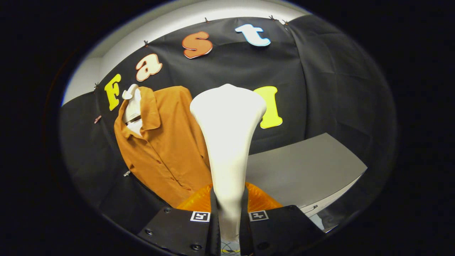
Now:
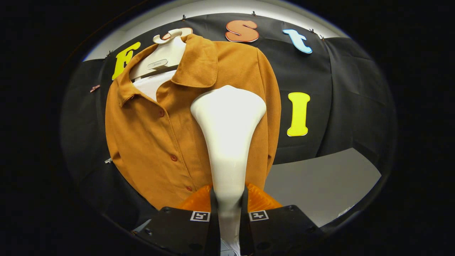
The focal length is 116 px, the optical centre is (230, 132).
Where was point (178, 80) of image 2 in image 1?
[144, 128]
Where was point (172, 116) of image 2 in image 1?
[151, 142]
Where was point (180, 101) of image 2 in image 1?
[151, 135]
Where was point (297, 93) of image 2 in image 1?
[263, 87]
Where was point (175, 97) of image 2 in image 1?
[148, 134]
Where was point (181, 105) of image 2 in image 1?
[152, 136]
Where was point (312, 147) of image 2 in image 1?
[295, 133]
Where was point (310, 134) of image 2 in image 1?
[286, 123]
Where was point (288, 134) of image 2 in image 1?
[262, 127]
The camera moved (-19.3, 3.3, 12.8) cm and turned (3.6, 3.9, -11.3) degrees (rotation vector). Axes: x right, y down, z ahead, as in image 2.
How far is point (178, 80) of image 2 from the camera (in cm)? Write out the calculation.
In image 1: (144, 128)
Lens distortion: too large to triangulate
Depth ≈ 13.9 cm
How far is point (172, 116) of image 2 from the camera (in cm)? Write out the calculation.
In image 1: (151, 142)
Lens distortion: too large to triangulate
Depth ≈ 17.5 cm
